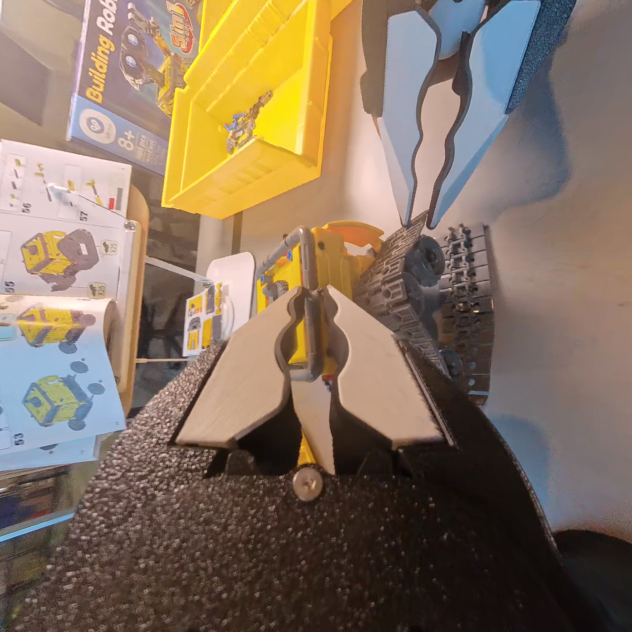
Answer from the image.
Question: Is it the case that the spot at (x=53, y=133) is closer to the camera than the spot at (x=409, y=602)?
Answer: no

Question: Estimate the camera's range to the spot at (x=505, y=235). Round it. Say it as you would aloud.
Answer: twenty centimetres

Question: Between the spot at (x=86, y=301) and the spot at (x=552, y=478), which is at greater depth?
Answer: the spot at (x=86, y=301)

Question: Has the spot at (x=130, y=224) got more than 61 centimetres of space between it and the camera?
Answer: no

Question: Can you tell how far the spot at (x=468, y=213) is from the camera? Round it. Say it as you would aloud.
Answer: twenty-two centimetres

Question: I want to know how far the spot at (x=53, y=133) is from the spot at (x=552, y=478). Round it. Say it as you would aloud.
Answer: two hundred eleven centimetres

